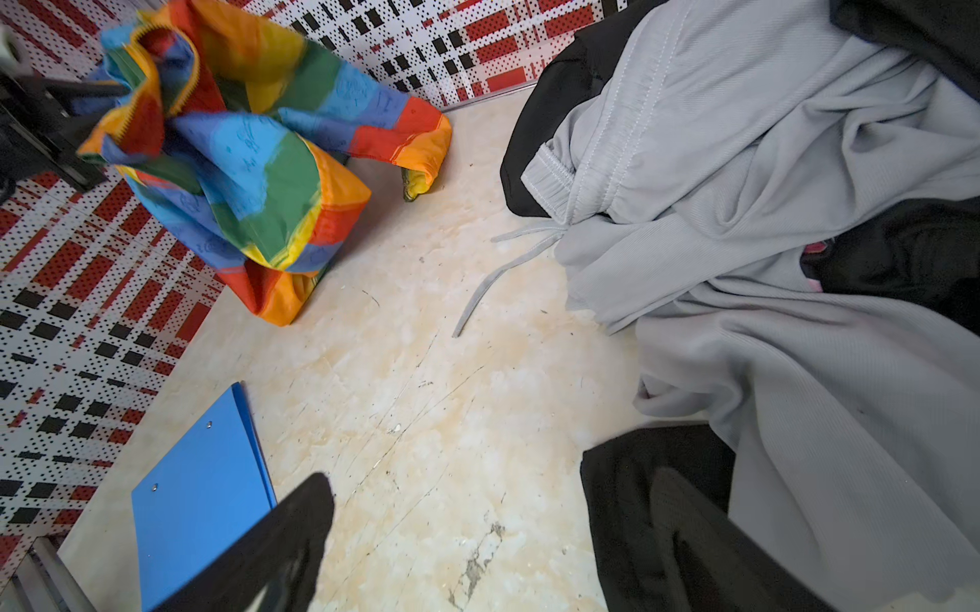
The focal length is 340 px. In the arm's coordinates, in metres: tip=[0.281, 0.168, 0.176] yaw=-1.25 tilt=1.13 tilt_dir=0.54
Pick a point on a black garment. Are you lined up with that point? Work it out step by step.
Black garment: at (879, 22)
Spot straight below the gripper: (596, 528)
Error right in the image ~ 0.176 m
Error up in the image ~ 0.165 m
Image right, in the arm's axes = (cos(yaw), sin(yaw)) = (cos(-1.25), sin(-1.25)) = (0.315, -0.949)
Image up, in the arm's axes = (-sin(yaw), cos(yaw)) = (0.949, 0.315)
Move = error right * image right + error up * image up = 0.176 * (0.315, -0.949) + 0.165 * (0.949, 0.315) = (0.212, -0.115) m
Goal = tip + move = (0.281, 0.168) + (0.212, -0.115) = (0.493, 0.053) m
Distance to move = sqrt(0.212**2 + (-0.115)**2) = 0.241 m
Lined up (within 0.02 m)? 0.241 >= 0.02, so no
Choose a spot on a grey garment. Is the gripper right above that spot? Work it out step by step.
Grey garment: at (835, 385)
Spot straight below the gripper: (596, 528)
Error right in the image ~ 0.119 m
Error up in the image ~ 0.040 m
Image right, in the arm's axes = (cos(yaw), sin(yaw)) = (cos(-1.25), sin(-1.25)) = (0.315, -0.949)
Image up, in the arm's axes = (-sin(yaw), cos(yaw)) = (0.949, 0.315)
Move = error right * image right + error up * image up = 0.119 * (0.315, -0.949) + 0.040 * (0.949, 0.315) = (0.075, -0.100) m
Goal = tip + move = (0.281, 0.168) + (0.075, -0.100) = (0.356, 0.068) m
Distance to move = sqrt(0.075**2 + (-0.100)**2) = 0.125 m
Lined up (within 0.02 m)? 0.125 >= 0.02, so no
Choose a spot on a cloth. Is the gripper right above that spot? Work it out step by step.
Cloth: at (229, 122)
Spot straight below the gripper: (596, 528)
Error right in the image ~ -0.251 m
Error up in the image ~ 0.300 m
Image right, in the arm's axes = (cos(yaw), sin(yaw)) = (cos(-1.25), sin(-1.25)) = (0.315, -0.949)
Image up, in the arm's axes = (-sin(yaw), cos(yaw)) = (0.949, 0.315)
Move = error right * image right + error up * image up = -0.251 * (0.315, -0.949) + 0.300 * (0.949, 0.315) = (0.206, 0.333) m
Goal = tip + move = (0.281, 0.168) + (0.206, 0.333) = (0.487, 0.501) m
Distance to move = sqrt(0.206**2 + 0.333**2) = 0.392 m
Lined up (within 0.02 m)? 0.392 >= 0.02, so no
